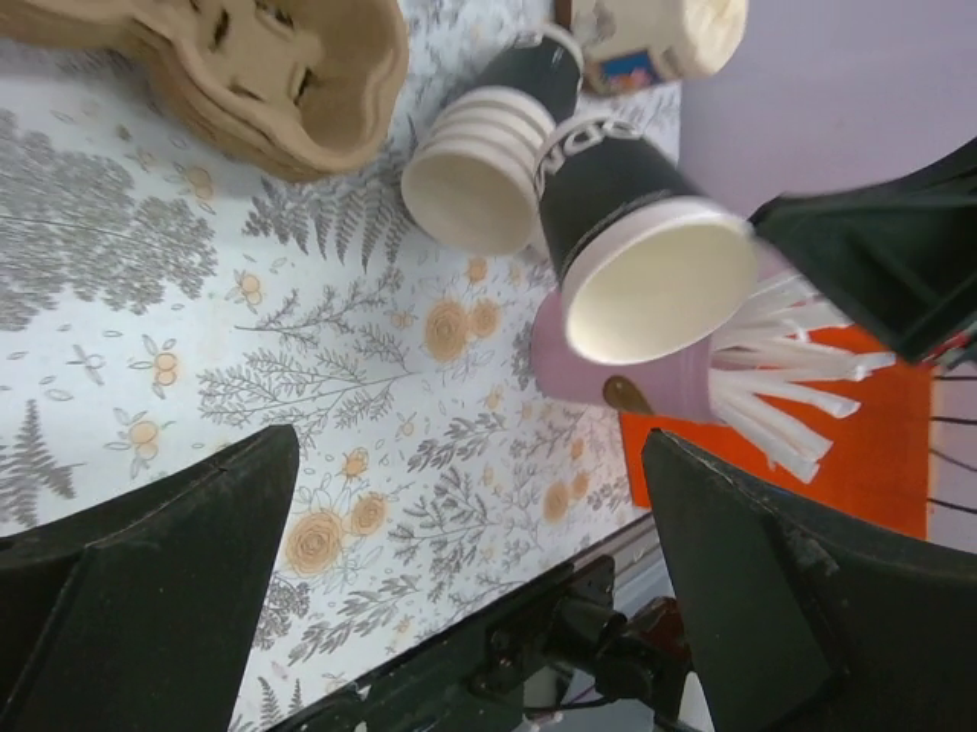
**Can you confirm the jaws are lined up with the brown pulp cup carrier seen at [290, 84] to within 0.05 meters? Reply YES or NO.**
NO

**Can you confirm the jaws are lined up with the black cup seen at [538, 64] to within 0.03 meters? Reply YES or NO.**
NO

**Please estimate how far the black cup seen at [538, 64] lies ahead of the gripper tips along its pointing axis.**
31.2 centimeters

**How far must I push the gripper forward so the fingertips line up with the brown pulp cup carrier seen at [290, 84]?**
21.9 centimeters

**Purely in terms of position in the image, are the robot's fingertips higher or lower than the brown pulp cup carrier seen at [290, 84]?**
lower

